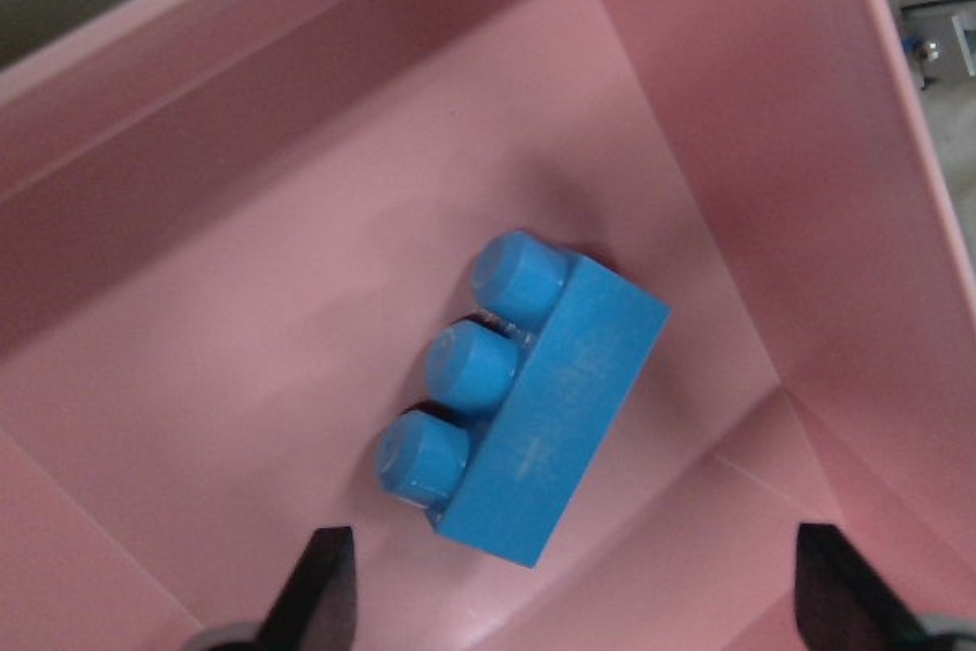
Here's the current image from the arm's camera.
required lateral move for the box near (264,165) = left
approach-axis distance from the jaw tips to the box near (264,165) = 6.8 centimeters
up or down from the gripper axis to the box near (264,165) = up
